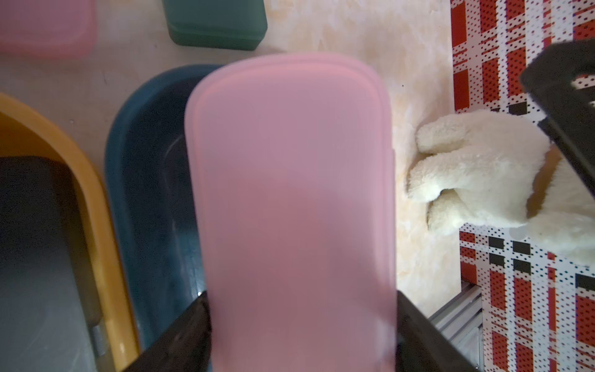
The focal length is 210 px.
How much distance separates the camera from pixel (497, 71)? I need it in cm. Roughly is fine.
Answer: ~36 centimetres
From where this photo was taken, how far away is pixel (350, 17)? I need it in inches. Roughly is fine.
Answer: ~9 inches
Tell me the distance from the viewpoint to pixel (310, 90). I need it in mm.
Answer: ~69 millimetres
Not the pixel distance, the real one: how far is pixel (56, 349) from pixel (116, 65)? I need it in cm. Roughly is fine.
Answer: ~15 centimetres
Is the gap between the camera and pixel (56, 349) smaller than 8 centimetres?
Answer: no
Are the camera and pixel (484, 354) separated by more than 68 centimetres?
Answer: no
